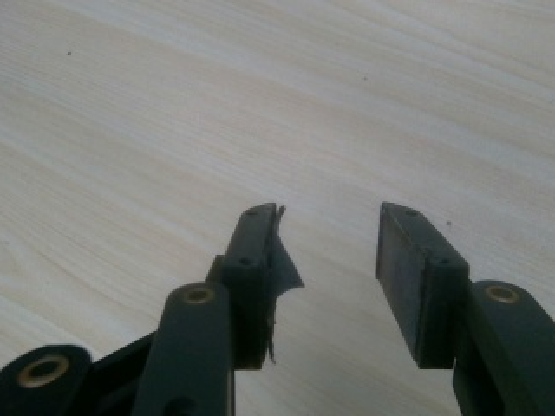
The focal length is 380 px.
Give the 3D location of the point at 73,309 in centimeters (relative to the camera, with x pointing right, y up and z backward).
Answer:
(-9.0, -4.5, -16.9)

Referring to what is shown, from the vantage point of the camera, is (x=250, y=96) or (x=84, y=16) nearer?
(x=250, y=96)

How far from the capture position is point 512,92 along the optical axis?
0.151 meters

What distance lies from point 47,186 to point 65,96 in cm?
4.8

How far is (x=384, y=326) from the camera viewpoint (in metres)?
0.143

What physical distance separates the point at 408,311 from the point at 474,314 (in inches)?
0.65

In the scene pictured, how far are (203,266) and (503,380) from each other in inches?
4.97

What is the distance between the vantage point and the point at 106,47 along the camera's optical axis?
198mm

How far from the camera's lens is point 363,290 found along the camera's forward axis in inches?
5.80

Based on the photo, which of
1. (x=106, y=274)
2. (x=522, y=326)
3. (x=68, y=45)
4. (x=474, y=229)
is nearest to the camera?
(x=522, y=326)

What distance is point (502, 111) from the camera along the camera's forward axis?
0.151m

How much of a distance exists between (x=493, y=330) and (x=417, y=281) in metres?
0.019

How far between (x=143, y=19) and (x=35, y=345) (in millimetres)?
165

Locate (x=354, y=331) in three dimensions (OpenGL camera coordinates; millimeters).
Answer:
(30, -48, -145)

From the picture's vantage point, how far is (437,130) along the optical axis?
0.155 meters

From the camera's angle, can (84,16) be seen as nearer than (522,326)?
No

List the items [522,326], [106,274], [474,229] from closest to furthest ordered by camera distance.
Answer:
[522,326] → [474,229] → [106,274]

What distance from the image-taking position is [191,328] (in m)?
0.064

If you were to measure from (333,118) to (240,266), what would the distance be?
0.351 feet

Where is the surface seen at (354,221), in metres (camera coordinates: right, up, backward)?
(0.032, -0.005, -0.154)

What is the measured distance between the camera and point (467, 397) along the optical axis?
6.7cm

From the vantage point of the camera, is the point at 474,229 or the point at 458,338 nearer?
the point at 458,338

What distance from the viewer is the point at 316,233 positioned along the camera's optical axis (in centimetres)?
15.6
